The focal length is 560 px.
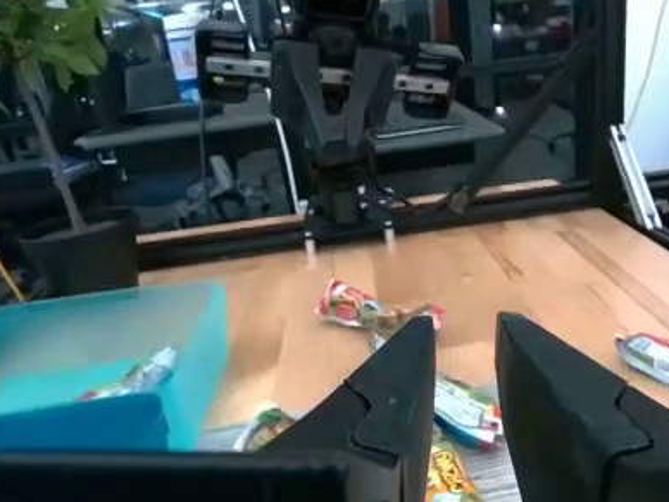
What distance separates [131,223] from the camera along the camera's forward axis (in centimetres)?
67.7

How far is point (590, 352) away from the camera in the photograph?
1.402 ft

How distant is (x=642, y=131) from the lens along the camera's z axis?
2755mm

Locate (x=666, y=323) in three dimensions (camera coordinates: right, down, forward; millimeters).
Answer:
(282, 62, 445)

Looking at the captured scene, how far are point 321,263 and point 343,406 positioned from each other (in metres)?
0.64

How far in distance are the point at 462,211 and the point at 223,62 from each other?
0.45 meters

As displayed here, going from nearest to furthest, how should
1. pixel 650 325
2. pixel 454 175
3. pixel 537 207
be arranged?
pixel 650 325
pixel 537 207
pixel 454 175

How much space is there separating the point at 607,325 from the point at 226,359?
1.105ft

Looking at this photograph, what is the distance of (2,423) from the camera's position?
355 mm

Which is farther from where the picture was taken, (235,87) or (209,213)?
(209,213)

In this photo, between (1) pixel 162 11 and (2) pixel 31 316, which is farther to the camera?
(1) pixel 162 11

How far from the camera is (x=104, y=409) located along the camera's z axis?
352mm

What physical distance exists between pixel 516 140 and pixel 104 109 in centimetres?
77.5

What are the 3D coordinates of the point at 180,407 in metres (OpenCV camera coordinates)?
(-0.099, 0.102, 0.377)

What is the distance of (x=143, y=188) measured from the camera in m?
1.12

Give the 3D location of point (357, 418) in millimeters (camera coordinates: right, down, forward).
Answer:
(3, 19, 65)

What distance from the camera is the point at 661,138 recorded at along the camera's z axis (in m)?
2.77

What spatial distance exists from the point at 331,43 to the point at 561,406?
36.3 cm

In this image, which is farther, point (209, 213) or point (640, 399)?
point (209, 213)

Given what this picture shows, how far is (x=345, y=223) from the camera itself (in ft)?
2.52

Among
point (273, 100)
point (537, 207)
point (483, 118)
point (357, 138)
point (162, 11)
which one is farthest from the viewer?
point (162, 11)

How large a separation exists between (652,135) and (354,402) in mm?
3237

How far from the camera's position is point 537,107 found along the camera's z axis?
71.2 centimetres
